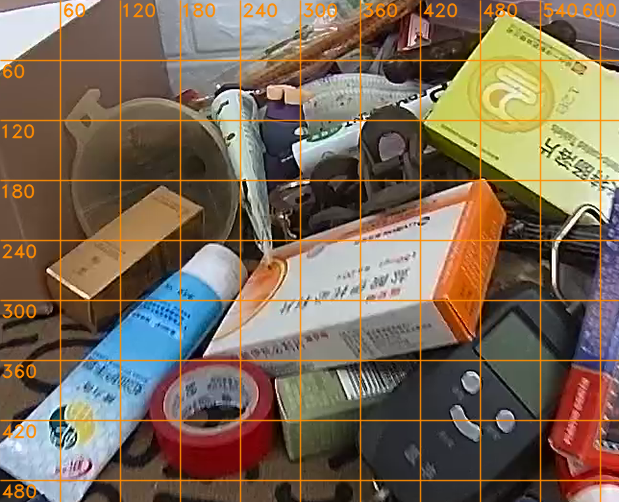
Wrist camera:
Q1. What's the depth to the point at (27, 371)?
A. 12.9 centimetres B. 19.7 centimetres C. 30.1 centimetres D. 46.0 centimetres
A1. C

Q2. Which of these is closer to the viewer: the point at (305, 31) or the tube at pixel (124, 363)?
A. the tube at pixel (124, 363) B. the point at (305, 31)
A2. A

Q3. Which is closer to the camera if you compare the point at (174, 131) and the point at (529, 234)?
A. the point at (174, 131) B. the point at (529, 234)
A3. B

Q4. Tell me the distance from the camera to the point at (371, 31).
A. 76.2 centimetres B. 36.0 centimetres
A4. B

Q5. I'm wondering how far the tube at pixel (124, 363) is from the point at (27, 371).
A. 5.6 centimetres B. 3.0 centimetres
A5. A

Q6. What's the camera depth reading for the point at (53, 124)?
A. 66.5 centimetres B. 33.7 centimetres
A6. B

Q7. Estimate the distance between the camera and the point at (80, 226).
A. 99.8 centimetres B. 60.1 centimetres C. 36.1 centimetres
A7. C

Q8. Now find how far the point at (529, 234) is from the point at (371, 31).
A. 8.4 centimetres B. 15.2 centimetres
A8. B

